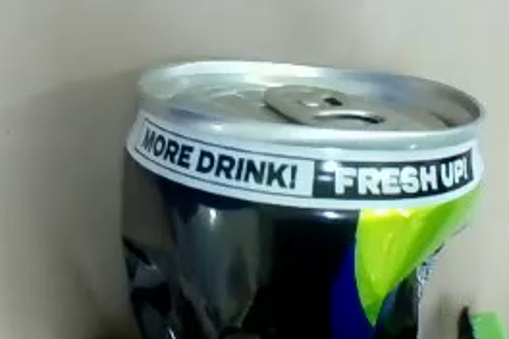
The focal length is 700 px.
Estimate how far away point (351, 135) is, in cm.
9.4
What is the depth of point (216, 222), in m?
0.096
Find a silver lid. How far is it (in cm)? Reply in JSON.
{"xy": [321, 95], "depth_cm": 11.2}
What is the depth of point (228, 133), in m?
0.095
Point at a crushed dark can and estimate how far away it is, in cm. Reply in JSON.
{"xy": [295, 195], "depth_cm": 9.3}
